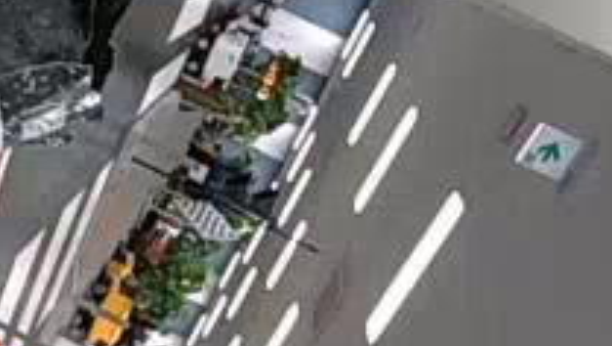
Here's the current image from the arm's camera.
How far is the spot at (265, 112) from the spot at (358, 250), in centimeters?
Close to 392.0 centimeters.
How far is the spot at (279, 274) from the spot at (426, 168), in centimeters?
Close to 391.6 centimeters.
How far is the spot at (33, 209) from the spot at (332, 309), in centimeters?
Close to 298.7 centimeters.
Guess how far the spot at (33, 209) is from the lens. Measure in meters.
Looks like 4.680 meters.
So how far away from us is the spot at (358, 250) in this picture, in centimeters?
About 631.1 centimeters.
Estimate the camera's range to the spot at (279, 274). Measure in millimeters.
The depth is 9013 millimeters.
